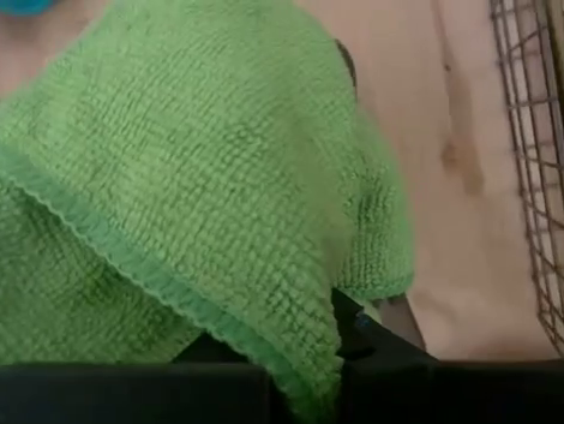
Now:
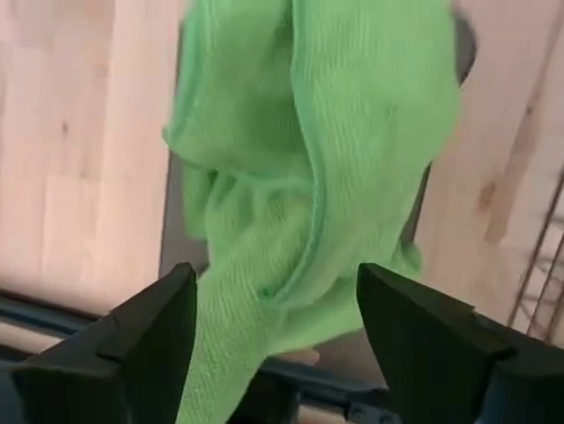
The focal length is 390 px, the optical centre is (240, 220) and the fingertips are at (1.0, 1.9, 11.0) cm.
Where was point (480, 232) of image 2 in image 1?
[461, 189]
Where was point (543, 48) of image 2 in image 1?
[431, 13]
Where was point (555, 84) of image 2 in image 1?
[456, 37]
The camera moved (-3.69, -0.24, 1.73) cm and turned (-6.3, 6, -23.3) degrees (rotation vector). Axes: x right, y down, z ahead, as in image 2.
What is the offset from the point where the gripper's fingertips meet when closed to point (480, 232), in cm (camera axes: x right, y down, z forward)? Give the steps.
In image 1: (461, 189)
Lens distortion: small
With the camera's turn undone = (461, 189) rotated by (6.3, -6, 23.3) degrees = (414, 227)
Shift in x = 414 - 480 = -66 px
Pixels from centre = 414 - 240 = 174 px
Depth = (focal length * move right - pixels from centre * move ahead) / shift = (390 * (-3.69) - 174 * 1.73) / (-66) = (-1439.1 - 301.02) / (-66) = -1740.12 / (-66) = 26.4 cm
Right of the camera ~ 16.4 cm
Down from the camera ~ 0.8 cm
From the fingertips = (right, down, depth) - fingertips = (16.4, 0.8, 26.4) - (1.0, 1.9, 11.0) = (15.4, -1.1, 15.4) cm
Between the fingers? no
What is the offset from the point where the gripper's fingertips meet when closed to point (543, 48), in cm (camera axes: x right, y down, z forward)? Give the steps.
In image 1: (431, 13)
Lens distortion: small
With the camera's turn undone = (431, 13) rotated by (6.3, -6, 23.3) degrees = (465, 56)
Shift in x = 465 - 543 = -78 px
Pixels from centre = 465 - 240 = 225 px
Depth = (focal length * move right - pixels from centre * move ahead) / shift = (390 * (-3.69) - 225 * 1.73) / (-78) = (-1439.1 - 389.25) / (-78) = -1828.35 / (-78) = 23.4 cm
Right of the camera ~ 18.4 cm
Down from the camera ~ -10.5 cm
From the fingertips = (right, down, depth) - fingertips = (18.4, -10.5, 23.4) - (1.0, 1.9, 11.0) = (17.4, -12.4, 12.4) cm
Between the fingers? no
